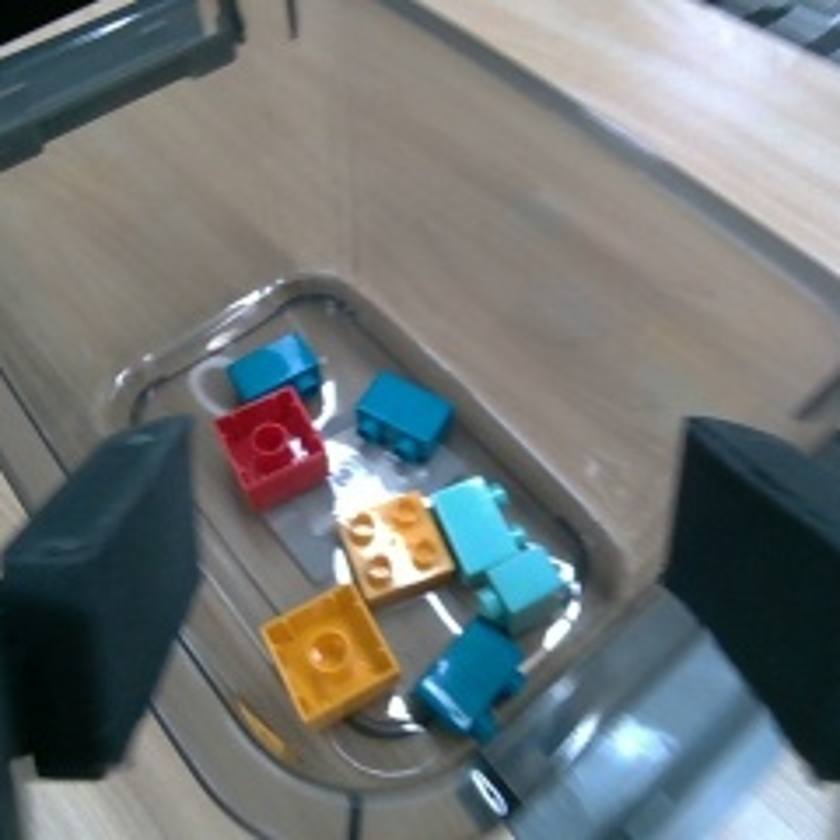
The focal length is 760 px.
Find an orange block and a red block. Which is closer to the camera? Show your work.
Orange block: at (330, 652), depth ≈ 23.6 cm
Red block: at (267, 435), depth ≈ 27.1 cm
Depths: 23.6 < 27.1
Closer: orange block
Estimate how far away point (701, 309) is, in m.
0.193
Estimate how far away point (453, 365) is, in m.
0.308
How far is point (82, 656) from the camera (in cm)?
7.0
